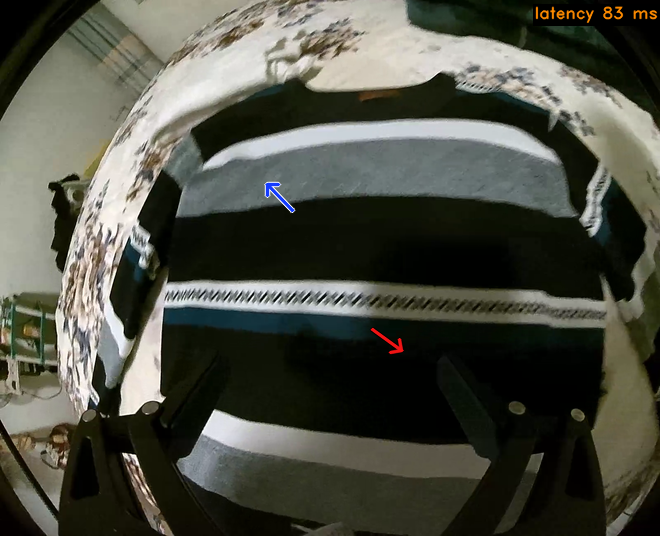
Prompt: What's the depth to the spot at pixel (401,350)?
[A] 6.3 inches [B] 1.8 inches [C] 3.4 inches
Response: A

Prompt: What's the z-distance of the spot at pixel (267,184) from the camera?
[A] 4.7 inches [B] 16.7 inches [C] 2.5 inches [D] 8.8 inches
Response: D

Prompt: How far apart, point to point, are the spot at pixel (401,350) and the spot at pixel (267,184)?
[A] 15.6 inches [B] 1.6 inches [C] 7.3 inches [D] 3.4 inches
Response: C

